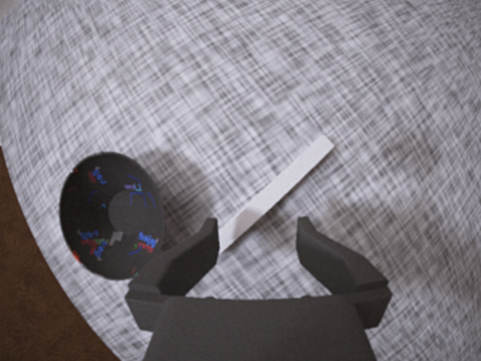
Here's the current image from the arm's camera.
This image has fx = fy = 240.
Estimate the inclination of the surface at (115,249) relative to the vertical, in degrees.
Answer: 40 degrees.
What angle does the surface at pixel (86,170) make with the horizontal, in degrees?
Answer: 63 degrees.
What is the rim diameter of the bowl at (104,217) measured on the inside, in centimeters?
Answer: 9.1 centimetres.
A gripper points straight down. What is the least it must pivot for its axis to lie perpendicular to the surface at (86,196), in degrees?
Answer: 52 degrees.
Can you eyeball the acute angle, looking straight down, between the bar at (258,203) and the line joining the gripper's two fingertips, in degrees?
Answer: 42 degrees.
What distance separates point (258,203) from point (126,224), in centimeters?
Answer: 11.6 centimetres.
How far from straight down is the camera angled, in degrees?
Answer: 2 degrees.
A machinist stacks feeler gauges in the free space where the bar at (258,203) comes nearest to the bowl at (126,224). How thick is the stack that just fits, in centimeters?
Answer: 2.9 centimetres.
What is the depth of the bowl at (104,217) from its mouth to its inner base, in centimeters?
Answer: 3.8 centimetres.
